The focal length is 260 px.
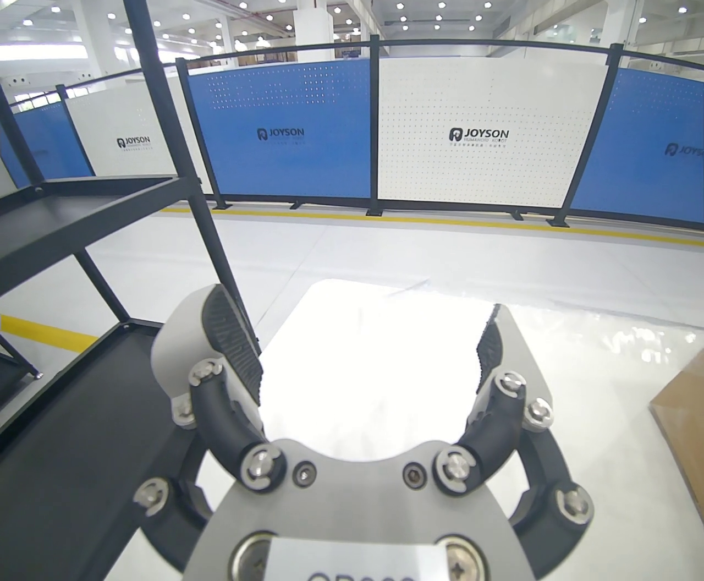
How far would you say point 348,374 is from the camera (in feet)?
0.878

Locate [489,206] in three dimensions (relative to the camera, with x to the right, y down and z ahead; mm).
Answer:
(1031, -663, 2068)

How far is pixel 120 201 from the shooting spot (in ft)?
0.933

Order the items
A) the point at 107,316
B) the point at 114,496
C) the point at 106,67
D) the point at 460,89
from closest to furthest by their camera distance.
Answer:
the point at 114,496
the point at 107,316
the point at 460,89
the point at 106,67

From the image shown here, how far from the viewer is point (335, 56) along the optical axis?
5.549 ft

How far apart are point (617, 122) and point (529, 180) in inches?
25.02

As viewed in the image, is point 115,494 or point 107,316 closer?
point 115,494

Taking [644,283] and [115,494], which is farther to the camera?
[644,283]

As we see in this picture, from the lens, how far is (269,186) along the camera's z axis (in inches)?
87.87

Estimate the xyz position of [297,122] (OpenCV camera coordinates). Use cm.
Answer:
(-45.6, -123.2, 189.1)

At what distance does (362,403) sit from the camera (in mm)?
241

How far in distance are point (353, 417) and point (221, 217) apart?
2417 millimetres

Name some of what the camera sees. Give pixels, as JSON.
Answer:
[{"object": "box", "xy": [681, 418]}]

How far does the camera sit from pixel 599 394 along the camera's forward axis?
235mm

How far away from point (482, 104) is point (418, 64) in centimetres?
49.3

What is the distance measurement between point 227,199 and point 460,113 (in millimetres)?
2001

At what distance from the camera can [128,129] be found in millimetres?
1973

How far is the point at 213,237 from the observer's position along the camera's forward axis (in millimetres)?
427
